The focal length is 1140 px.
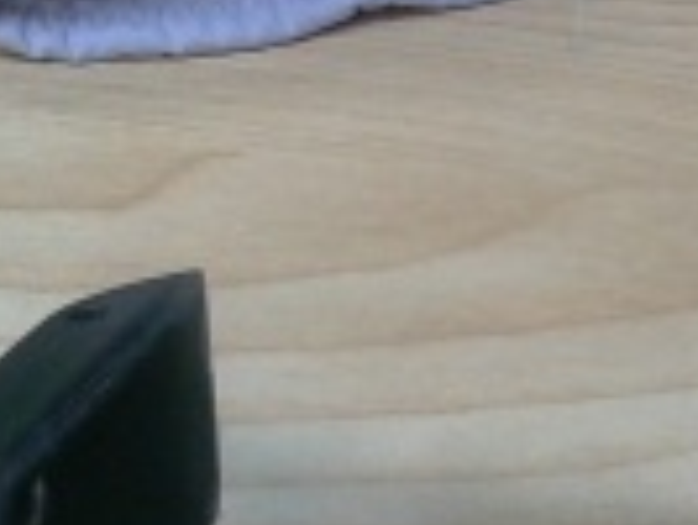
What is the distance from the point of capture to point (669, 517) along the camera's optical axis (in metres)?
0.126

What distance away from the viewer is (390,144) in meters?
0.171

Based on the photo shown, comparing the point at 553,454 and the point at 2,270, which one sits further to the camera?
the point at 2,270

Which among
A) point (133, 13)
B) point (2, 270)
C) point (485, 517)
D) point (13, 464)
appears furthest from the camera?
point (133, 13)

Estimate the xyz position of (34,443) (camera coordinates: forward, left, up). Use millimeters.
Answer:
(71, 18, -11)

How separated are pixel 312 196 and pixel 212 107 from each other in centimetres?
2.5

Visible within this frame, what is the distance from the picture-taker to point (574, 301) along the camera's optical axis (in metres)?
0.149

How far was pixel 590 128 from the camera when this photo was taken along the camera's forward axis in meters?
0.170

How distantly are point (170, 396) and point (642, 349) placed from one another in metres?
0.075

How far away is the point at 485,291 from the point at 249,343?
0.102ft

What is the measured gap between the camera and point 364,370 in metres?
0.144

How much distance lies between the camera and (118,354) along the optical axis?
0.267 feet

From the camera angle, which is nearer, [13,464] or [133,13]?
[13,464]

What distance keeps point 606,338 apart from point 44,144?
8.7 centimetres

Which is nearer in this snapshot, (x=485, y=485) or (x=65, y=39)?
(x=485, y=485)

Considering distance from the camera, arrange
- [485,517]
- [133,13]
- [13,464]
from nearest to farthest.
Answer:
[13,464] → [485,517] → [133,13]

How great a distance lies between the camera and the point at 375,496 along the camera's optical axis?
132 millimetres

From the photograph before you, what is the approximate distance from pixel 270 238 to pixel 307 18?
44 mm

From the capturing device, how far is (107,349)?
82mm

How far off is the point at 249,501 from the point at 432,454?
22 mm

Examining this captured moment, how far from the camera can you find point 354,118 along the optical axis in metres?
0.176

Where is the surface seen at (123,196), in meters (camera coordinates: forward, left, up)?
(0.168, 0.031, 0.009)

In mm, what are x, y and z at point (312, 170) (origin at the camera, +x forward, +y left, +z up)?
(169, 5, 13)
